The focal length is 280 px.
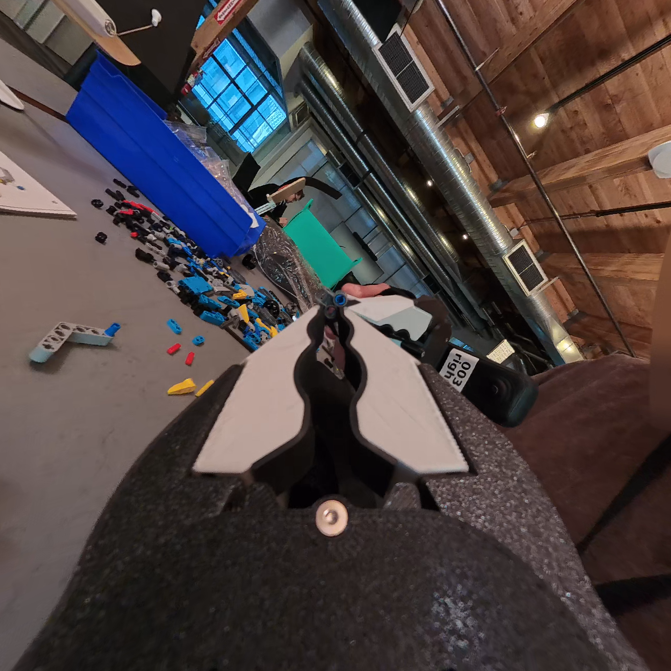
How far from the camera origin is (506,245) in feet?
11.871

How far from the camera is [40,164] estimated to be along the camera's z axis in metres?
0.274

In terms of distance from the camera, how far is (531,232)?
411.3 cm

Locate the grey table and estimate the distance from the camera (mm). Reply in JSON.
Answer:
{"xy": [72, 417], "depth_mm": 141}

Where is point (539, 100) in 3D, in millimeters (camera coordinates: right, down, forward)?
(1983, -2293, 2743)

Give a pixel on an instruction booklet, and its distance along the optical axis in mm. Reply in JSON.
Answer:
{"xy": [25, 192], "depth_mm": 225}

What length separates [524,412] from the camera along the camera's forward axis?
0.718 ft

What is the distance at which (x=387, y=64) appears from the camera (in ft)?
9.437

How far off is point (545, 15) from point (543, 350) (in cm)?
453.0

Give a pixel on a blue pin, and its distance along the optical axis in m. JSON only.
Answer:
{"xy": [338, 299], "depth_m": 0.140}

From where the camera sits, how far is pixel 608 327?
4.058 metres

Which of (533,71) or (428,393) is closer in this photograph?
(428,393)

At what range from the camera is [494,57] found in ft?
7.819

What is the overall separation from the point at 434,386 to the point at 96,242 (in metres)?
0.321

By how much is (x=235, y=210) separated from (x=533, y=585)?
517mm

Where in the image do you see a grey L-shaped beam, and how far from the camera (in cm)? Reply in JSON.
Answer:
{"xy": [71, 337], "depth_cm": 16.5}

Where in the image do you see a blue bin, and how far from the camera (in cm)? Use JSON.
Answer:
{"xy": [152, 156], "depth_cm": 42.6}

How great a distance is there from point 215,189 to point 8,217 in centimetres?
29.3

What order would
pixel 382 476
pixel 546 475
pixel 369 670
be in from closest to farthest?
pixel 369 670 → pixel 382 476 → pixel 546 475

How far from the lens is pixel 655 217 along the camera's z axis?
105.30 inches

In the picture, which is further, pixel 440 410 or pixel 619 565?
pixel 619 565

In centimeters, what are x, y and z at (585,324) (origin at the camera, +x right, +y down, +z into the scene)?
(390.8, -17.7, 439.9)
